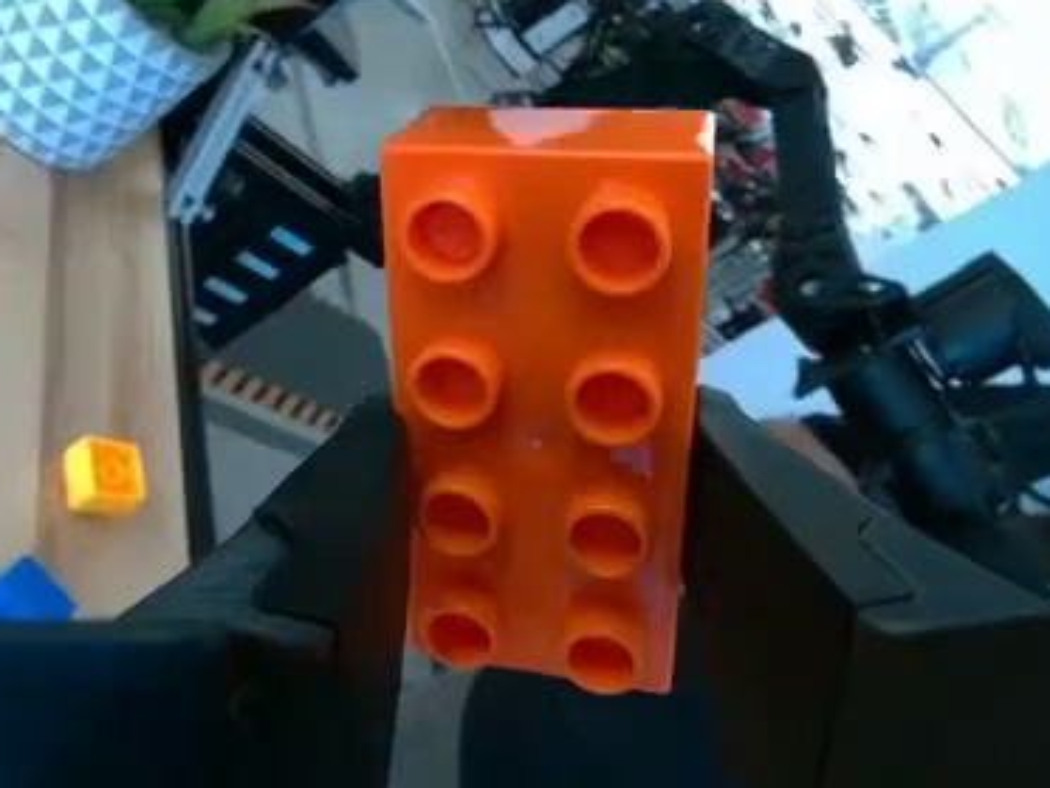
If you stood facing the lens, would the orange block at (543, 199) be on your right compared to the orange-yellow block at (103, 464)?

no

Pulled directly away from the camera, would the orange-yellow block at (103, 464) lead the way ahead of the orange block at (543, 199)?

yes

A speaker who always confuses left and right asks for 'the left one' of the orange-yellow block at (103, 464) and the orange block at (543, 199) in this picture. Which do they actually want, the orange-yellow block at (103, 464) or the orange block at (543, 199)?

the orange block

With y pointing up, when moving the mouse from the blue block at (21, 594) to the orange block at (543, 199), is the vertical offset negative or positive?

positive

